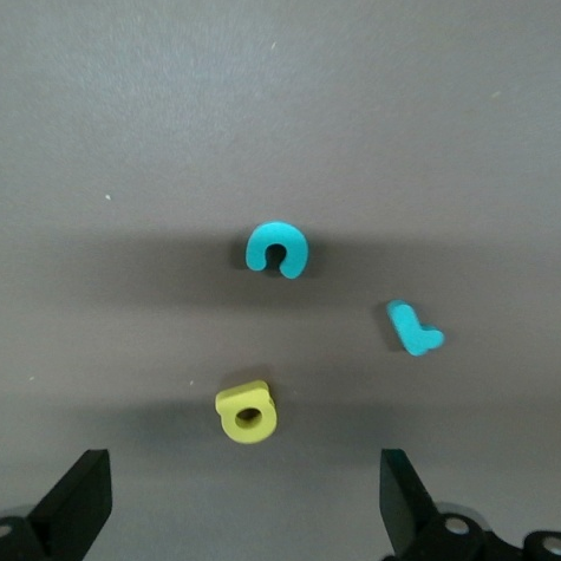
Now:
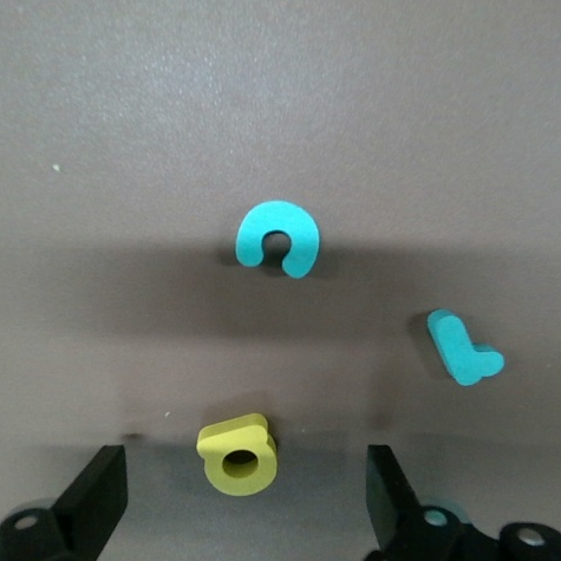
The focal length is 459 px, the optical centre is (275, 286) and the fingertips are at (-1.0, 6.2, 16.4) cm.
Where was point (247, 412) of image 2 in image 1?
[253, 379]
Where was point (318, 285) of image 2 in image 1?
[306, 281]
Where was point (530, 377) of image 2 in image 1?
[464, 348]
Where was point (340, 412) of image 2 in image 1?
[323, 378]
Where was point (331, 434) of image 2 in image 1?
[316, 395]
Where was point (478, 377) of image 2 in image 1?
[425, 349]
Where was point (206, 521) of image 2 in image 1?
[221, 464]
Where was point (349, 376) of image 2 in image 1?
[329, 351]
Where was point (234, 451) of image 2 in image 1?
[244, 409]
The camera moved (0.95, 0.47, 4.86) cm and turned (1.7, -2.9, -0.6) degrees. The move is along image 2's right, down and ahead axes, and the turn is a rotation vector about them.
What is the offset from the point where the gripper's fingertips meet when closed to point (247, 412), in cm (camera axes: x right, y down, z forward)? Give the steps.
Same point in image 1: (253, 379)
Lens distortion: small
Corrected for the turn = (253, 379) rotated by (-1.7, 2.9, 0.6) degrees = (275, 393)
Parallax in x = 275 - 247 = 28 px
Pixels from centre = 275 - 275 = 0 px
Depth = (focal length × move right - pixels from centre × move ahead) / parallax = (459 × 0.95 - 0 × 4.86) / 28 = (436.05 - 0) / 28 = 436.05 / 28 = 15.6 cm
Right of the camera = (x - centre x) × depth / focal length = (247 - 275) × 15.6 / 459 = -1.0 cm
Down from the camera = (y - centre y) × depth / focal length = (412 - 286) × 15.6 / 459 = 4.3 cm
From the fingertips = (right, down, depth) - fingertips = (-1.0, 4.3, 15.6) - (-1.0, 6.2, 16.4) = (0.0, -1.9, -0.8) cm
Is that point where the fingertips would close? no
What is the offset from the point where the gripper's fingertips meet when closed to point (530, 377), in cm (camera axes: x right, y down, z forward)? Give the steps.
Same point in image 1: (464, 348)
Lens distortion: small
Corrected for the turn = (464, 348) rotated by (-1.7, 2.9, 0.6) degrees = (492, 366)
Parallax in x = 492 - 530 = -38 px
Pixels from centre = 492 - 275 = 217 px
Depth = (focal length × move right - pixels from centre × move ahead) / parallax = (459 × 0.95 - 217 × 4.86) / (-38) = (436.05 - 1054.62) / (-38) = -618.57 / (-38) = 16.3 cm
Right of the camera = (x - centre x) × depth / focal length = (530 - 275) × 16.3 / 459 = 9.1 cm
Down from the camera = (y - centre y) × depth / focal length = (377 - 286) × 16.3 / 459 = 3.2 cm
From the fingertips = (right, down, depth) - fingertips = (9.1, 3.2, 16.3) - (-1.0, 6.2, 16.4) = (10.1, -3.0, -0.1) cm
Is that point where the fingertips would close? no
